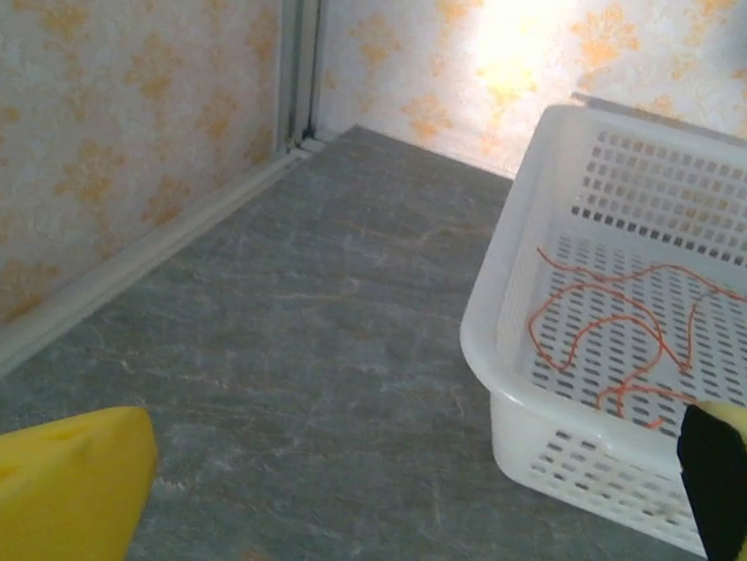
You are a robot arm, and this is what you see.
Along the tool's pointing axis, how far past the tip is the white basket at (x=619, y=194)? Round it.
about 38 cm
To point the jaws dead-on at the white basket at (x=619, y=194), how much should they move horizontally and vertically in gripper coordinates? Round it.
right: 18 cm, down: 11 cm
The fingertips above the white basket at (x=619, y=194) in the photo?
no
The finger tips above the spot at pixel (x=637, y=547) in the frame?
yes
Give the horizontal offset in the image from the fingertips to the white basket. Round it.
right: 18 cm
